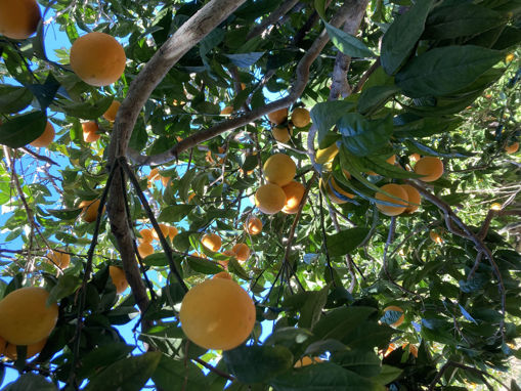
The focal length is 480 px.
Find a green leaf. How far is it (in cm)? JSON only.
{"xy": [445, 70], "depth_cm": 47.7}
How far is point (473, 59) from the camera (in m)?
0.460
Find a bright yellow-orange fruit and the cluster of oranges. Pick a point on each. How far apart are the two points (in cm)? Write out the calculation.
Bright yellow-orange fruit: at (217, 314), depth ≈ 48.4 cm
Cluster of oranges: at (279, 186), depth ≈ 102.7 cm
Offset in the image plane ≈ 16.3 cm
Depth offset = 102.7 − 48.4 = 54.3 cm
Straight-line distance = √(offset in the image plane² + depth offset²) = √(16.3² + 54.3²) = 56.7 cm
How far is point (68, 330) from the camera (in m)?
0.618
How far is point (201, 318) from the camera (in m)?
0.482
